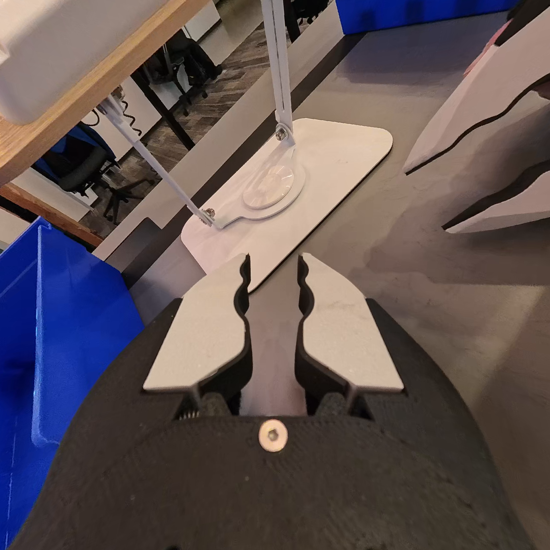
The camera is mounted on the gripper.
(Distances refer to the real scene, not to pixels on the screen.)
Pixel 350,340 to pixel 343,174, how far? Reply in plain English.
Somewhere around 19.4 cm.

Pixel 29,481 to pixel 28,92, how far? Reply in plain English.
Somewhere around 31.5 cm.

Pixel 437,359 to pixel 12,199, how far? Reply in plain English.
Somewhere around 271.5 cm.

